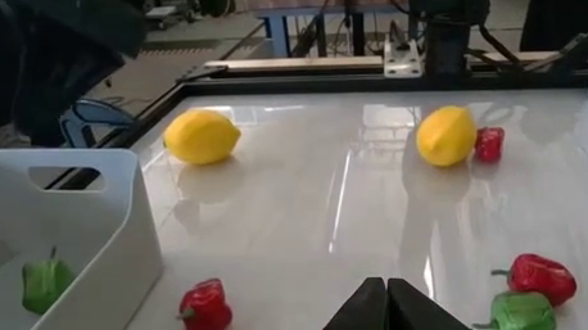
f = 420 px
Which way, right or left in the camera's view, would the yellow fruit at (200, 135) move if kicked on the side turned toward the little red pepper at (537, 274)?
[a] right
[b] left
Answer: [b]
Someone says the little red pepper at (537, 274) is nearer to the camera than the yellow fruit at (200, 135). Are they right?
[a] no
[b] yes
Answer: [b]
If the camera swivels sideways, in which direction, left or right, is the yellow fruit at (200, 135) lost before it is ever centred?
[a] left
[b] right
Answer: [b]
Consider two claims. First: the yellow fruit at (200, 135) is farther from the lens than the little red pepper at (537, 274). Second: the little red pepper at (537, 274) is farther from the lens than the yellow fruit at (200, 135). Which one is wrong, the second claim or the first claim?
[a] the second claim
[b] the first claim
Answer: [a]
